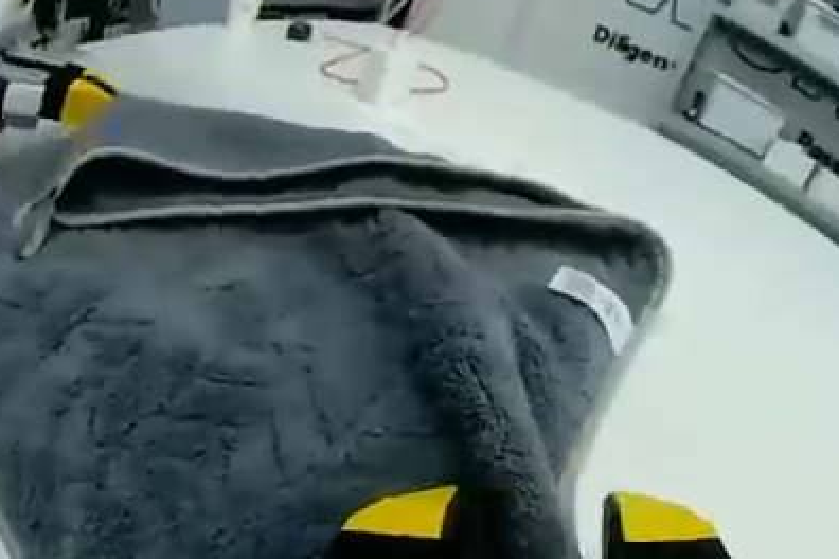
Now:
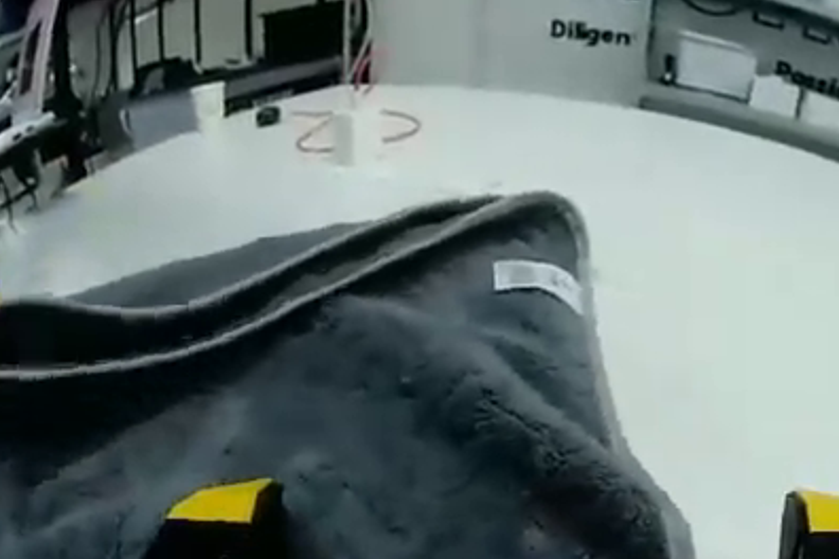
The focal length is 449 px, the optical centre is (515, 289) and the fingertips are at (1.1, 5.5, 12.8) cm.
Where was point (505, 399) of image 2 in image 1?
[487, 373]
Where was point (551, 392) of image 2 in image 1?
[538, 400]
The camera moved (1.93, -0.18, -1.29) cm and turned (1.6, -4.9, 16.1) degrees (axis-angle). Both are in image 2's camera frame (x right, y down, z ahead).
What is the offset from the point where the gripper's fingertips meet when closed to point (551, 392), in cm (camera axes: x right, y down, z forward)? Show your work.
In image 1: (538, 400)
Lens distortion: small
Corrected for the turn = (538, 400) rotated by (-1.6, 4.9, -16.1) degrees = (609, 398)
Shift in x = 609 - 551 = 58 px
Pixels from centre = 609 - 515 = 94 px
Depth = (focal length * move right - pixels from centre * move ahead) / shift = (449 * 1.93 - 94 * (-1.29)) / 58 = (866.57 - (-121.26)) / 58 = 987.83 / 58 = 17.0 cm
Right of the camera = (x - centre x) * depth / focal length = (551 - 515) * 17.0 / 449 = 1.4 cm
Down from the camera = (y - centre y) * depth / focal length = (392 - 289) * 17.0 / 449 = 3.9 cm
Offset = (right, down, depth) - fingertips = (1.4, 3.9, 17.0) - (1.1, 5.5, 12.8) = (0.3, -1.6, 4.2) cm
Is that point where the fingertips would close? no
